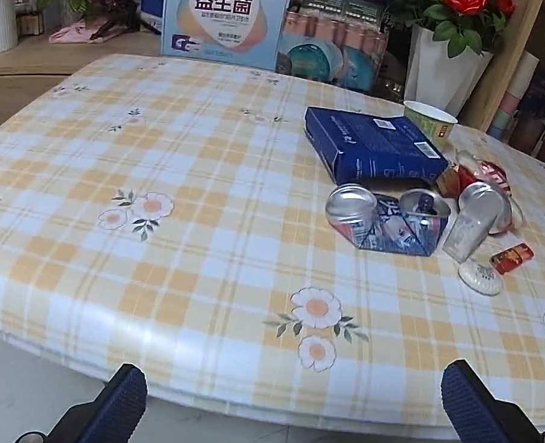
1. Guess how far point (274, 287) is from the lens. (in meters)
Its depth is about 0.279 meters.
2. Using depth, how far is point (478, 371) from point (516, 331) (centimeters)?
It's about 7.9 centimeters.
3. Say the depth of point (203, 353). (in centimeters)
It's about 23.3 centimeters away.
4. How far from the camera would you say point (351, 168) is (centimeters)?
The camera is 37.7 centimeters from point (351, 168).
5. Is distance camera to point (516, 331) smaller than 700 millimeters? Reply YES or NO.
YES
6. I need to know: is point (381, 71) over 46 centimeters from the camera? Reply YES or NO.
YES
